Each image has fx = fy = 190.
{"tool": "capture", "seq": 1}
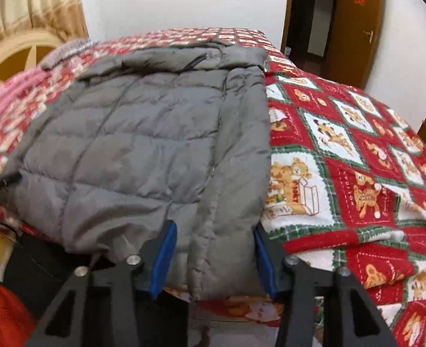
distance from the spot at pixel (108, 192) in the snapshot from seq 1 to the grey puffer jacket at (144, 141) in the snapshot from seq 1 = 6 cm.
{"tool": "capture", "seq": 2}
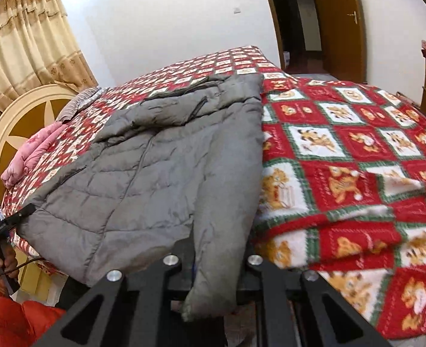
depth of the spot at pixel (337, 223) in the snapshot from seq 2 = 14 cm.
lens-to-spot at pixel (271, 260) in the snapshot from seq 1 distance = 8 cm.
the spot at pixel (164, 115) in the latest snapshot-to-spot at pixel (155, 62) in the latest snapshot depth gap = 180 cm.
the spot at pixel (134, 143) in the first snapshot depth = 18 cm.
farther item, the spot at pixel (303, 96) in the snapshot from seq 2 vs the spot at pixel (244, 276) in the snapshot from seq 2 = The spot at pixel (303, 96) in the snapshot from seq 2.
